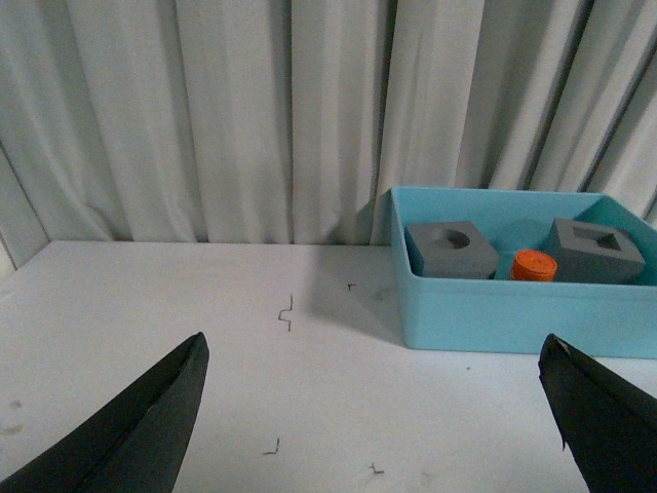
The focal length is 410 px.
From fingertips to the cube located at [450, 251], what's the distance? 40.8cm, roughly.
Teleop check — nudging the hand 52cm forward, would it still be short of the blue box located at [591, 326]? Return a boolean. False
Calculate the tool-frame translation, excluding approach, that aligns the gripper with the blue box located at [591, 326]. It's 27.0cm to the right and 21.2cm down.
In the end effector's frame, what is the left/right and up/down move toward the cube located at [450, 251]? You'd move 13.6cm to the right and 17.2cm down.
